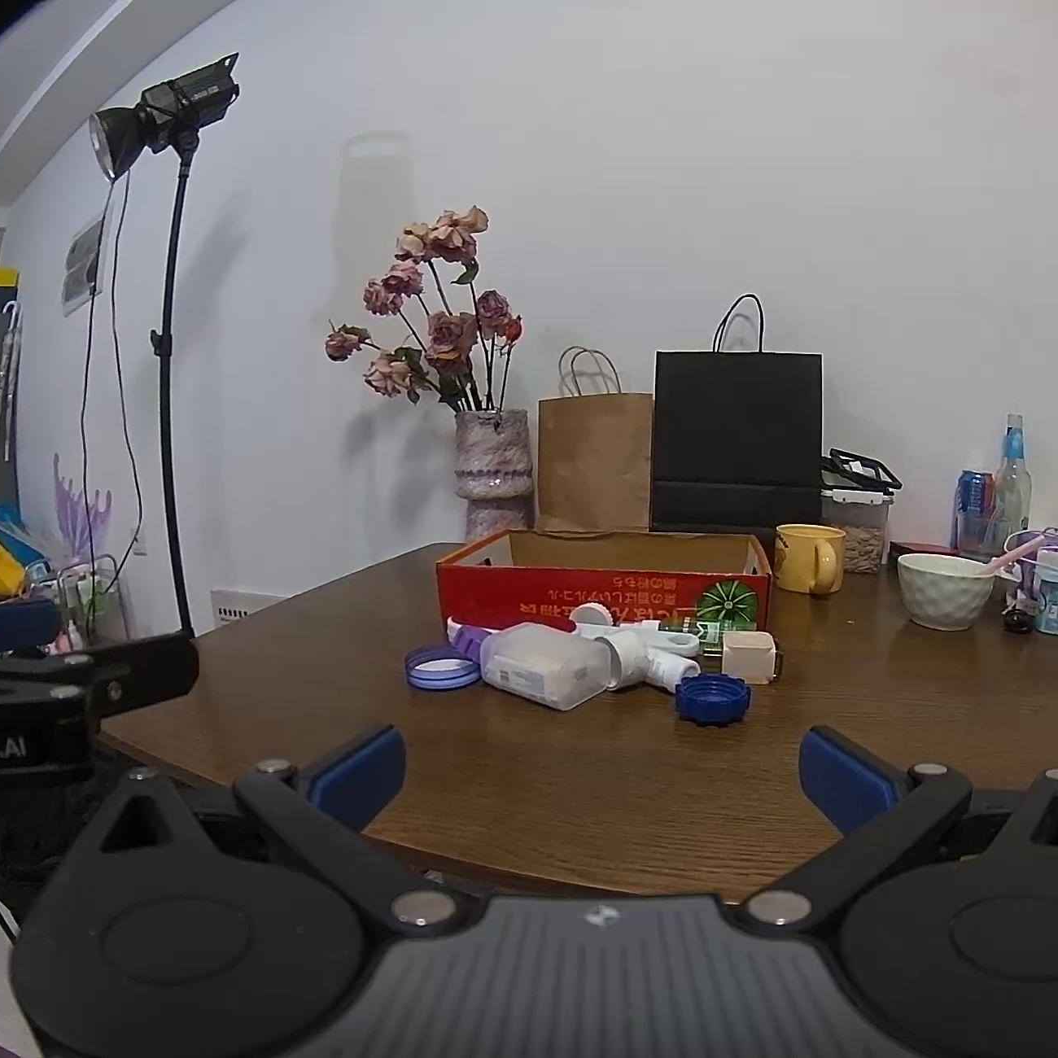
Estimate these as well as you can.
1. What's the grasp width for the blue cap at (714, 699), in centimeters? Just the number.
5.3
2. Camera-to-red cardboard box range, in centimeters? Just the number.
59.7
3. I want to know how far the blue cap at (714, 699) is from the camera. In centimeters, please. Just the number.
41.6
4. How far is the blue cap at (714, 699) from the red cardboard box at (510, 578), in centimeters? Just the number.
26.4
